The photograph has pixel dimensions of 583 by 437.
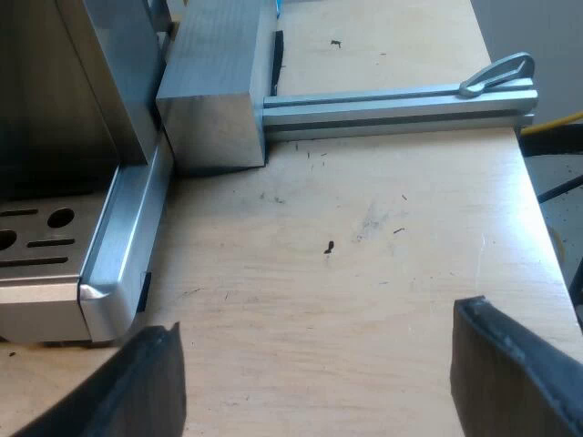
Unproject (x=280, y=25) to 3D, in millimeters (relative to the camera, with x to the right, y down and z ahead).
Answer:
(-23, -239, 659)

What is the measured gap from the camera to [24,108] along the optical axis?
39.7cm

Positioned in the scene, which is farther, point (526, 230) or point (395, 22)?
point (395, 22)

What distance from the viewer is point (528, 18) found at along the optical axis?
1.195m

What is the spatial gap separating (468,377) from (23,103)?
38.4 cm

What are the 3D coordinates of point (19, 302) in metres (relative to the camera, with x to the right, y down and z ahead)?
(-0.177, 0.047, 0.354)

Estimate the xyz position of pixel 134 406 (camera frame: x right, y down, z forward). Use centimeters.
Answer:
(-2.5, 2.7, 8.6)

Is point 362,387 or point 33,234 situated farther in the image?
point 33,234

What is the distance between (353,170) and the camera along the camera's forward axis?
48.1 cm

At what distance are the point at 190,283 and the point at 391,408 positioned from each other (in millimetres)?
172

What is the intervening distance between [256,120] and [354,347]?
8.07 inches

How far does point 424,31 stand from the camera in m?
0.617

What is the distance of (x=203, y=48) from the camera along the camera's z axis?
1.602 ft

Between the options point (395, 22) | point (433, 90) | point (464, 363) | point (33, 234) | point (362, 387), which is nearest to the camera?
point (464, 363)

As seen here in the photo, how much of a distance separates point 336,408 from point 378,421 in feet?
0.086

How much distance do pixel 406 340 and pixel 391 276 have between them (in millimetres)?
53

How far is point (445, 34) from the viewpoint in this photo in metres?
0.610

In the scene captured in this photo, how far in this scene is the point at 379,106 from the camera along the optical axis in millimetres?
489

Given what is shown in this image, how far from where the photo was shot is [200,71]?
0.464 metres

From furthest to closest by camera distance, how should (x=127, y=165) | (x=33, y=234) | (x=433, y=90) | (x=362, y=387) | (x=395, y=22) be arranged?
(x=395, y=22), (x=433, y=90), (x=127, y=165), (x=33, y=234), (x=362, y=387)

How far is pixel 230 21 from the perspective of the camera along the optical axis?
1.698 feet

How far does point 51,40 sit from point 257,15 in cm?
21.7

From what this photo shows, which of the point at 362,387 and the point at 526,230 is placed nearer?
the point at 362,387
